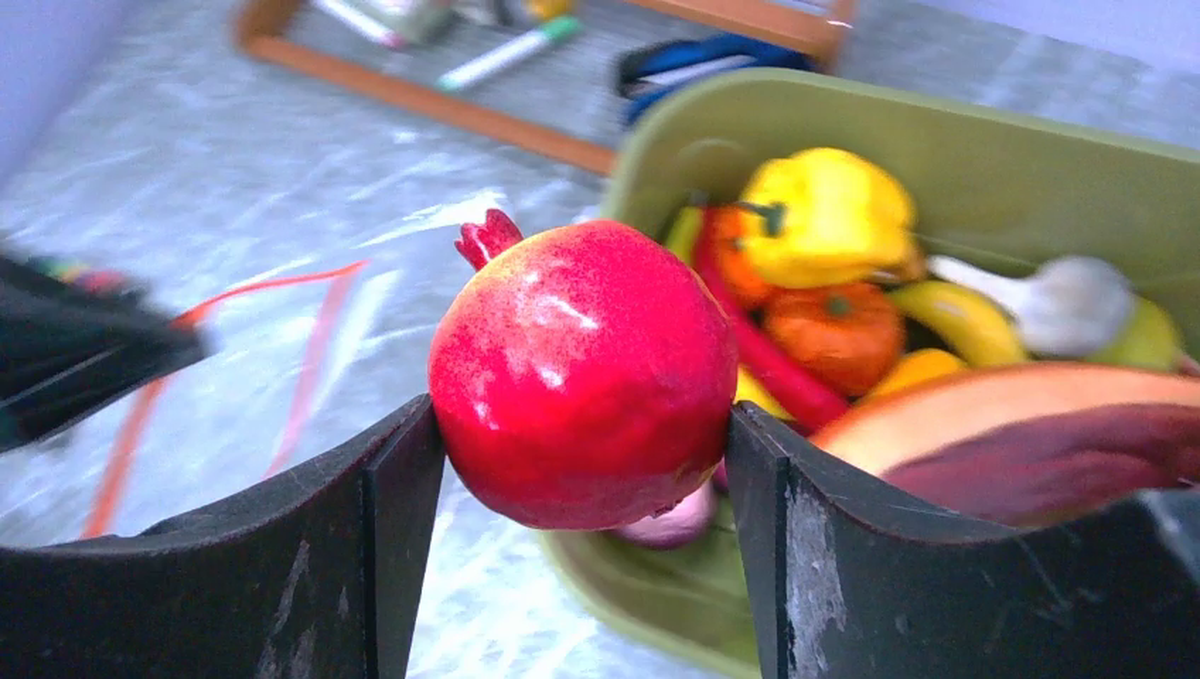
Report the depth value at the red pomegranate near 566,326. 5in
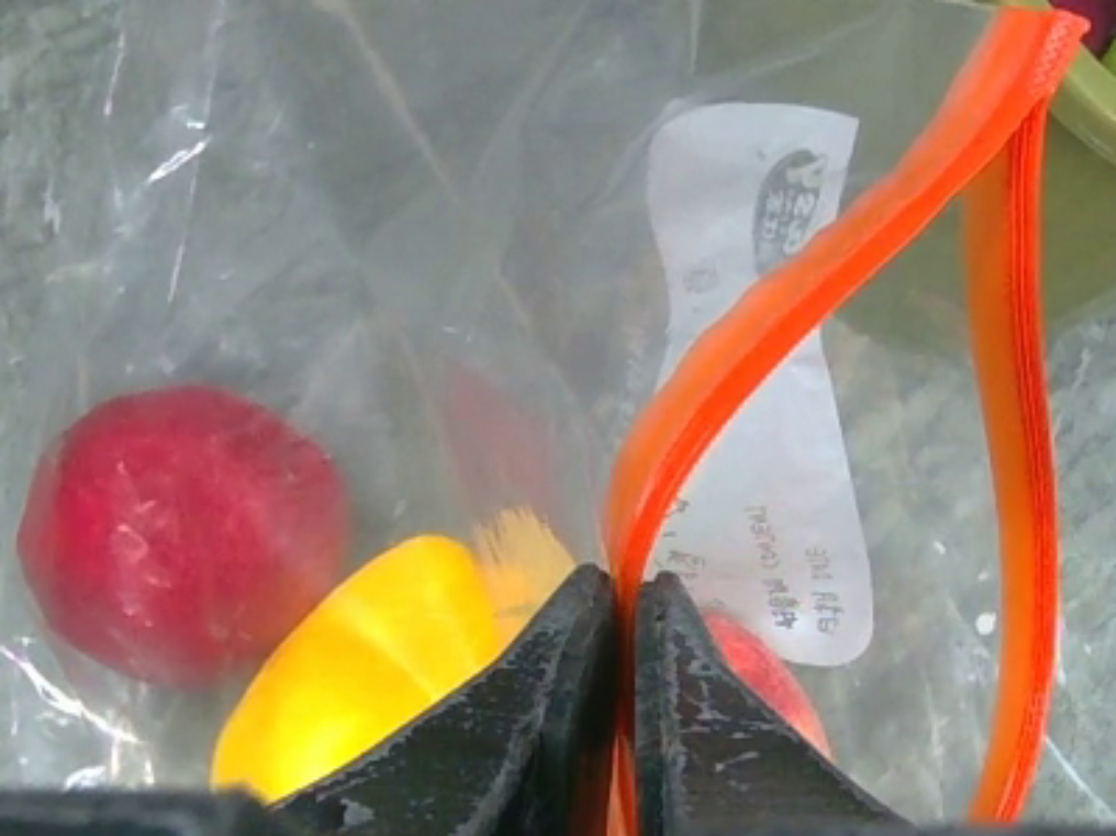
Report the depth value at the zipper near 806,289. 5in
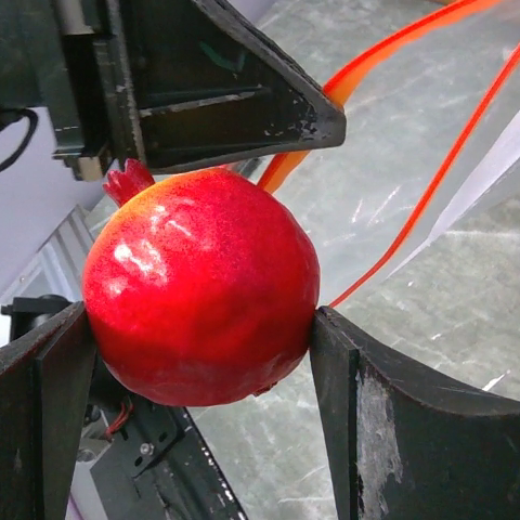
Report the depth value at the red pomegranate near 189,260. 5in
